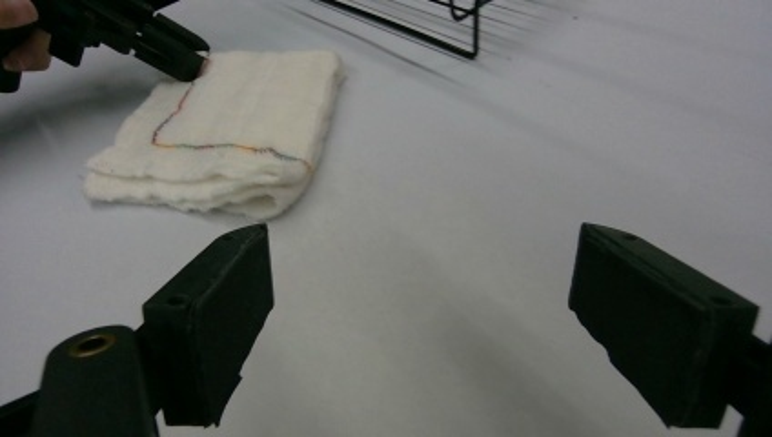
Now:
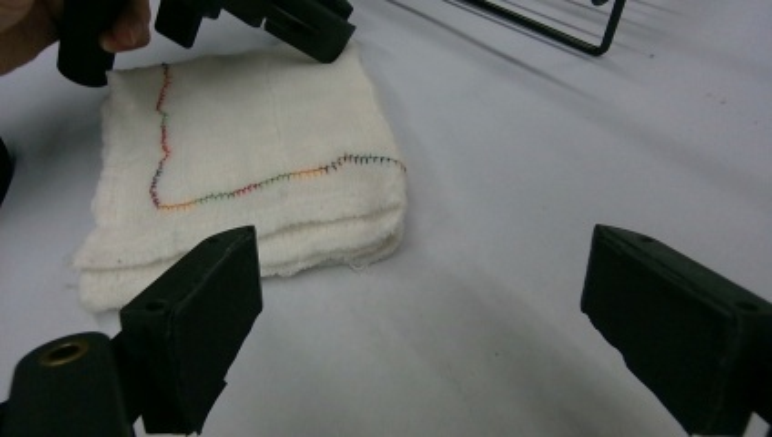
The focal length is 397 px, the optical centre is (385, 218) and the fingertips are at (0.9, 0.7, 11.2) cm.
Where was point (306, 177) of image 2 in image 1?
[241, 151]
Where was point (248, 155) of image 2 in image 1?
[218, 125]
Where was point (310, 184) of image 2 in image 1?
[240, 157]
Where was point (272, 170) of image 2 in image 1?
[225, 139]
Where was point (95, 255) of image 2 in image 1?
[100, 163]
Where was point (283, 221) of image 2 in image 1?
[212, 173]
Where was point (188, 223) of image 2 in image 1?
[162, 158]
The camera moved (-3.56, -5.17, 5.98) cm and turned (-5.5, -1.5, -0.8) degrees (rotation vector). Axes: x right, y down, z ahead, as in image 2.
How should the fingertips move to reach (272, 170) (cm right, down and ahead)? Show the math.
Same point in image 1: (225, 139)
Lens distortion: small
Without the rotation = (225, 139) rotated by (5.5, 1.5, 0.8) degrees = (235, 97)
Shift in y = 97 - 170 = -73 px
Pixels from centre = 97 - 218 = -121 px
Depth = (focal length * move down - pixels from centre * move ahead) / shift = (397 * (-5.17) - (-121) * 5.98) / (-73) = (-2052.49 - (-723.58)) / (-73) = -1328.91 / (-73) = 18.2 cm
Right of the camera = (x - centre x) * depth / focal length = (272 - 385) * 18.2 / 397 = -5.2 cm
Down from the camera = (y - centre y) * depth / focal length = (170 - 218) * 18.2 / 397 = -2.2 cm
Offset = (right, down, depth) - fingertips = (-5.2, -2.2, 18.2) - (0.9, 0.7, 11.2) = (-6.1, -2.9, 7.0) cm
Between the fingers? no
